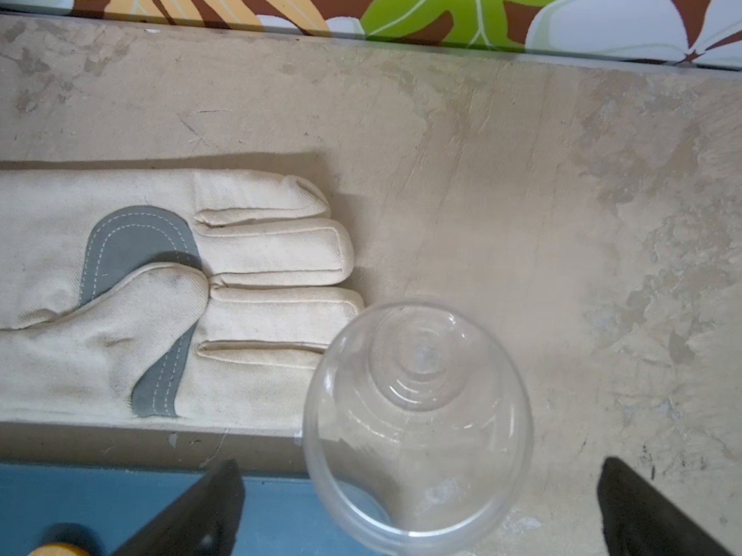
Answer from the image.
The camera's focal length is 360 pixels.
How far past the fingertips, in the pointing direction, is the blue tray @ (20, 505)? A rough figure will do.
approx. 0.06 metres

How far past the fingertips, in the pointing direction, is the white work glove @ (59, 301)? A rough figure will do.
approx. 0.11 metres

does the gripper need to shift left to line up with the white work glove
yes

Which way should I jog the tool to line it up with the blue tray, left or right?
left

For alignment with the blue tray, how much vertical motion in the tool frame does the gripper need? A rough figure will do.
down: 0.10 metres

